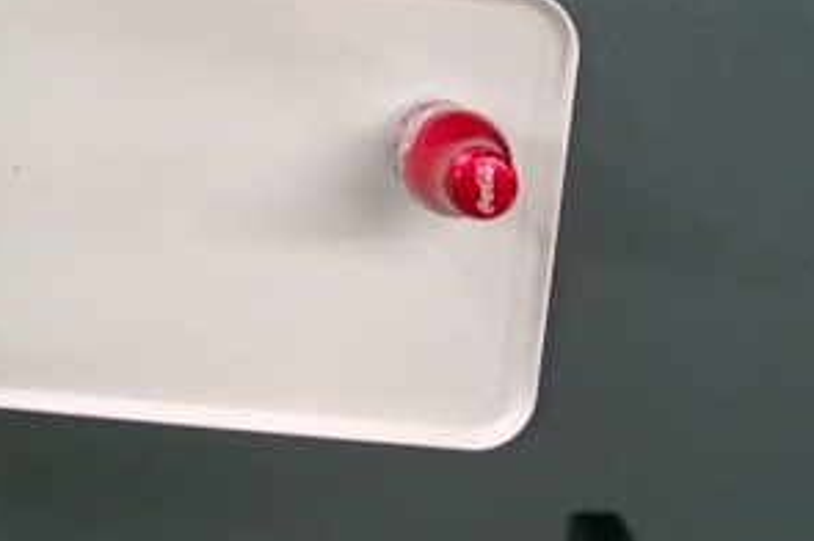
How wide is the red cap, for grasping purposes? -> About 3.1 cm across.
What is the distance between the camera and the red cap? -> The camera is 45.3 cm from the red cap.
